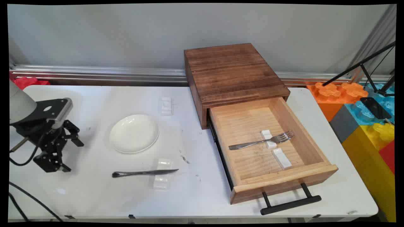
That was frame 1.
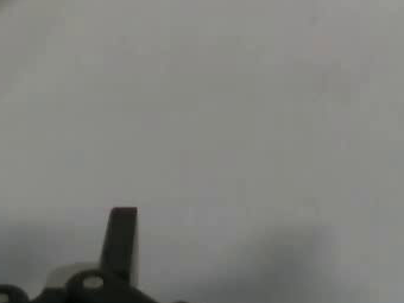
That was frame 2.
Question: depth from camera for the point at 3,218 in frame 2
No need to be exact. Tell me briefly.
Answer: Roughly 264 mm from the viewpoint.

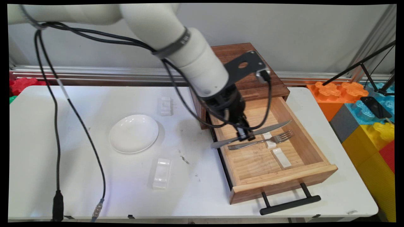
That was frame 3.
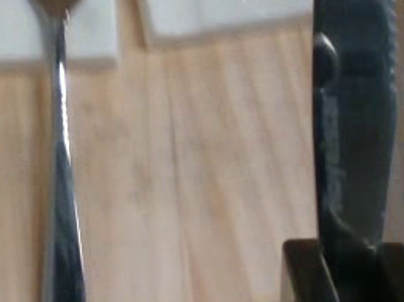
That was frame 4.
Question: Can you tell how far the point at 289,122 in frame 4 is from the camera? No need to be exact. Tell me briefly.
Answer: Estimated at 386 mm.

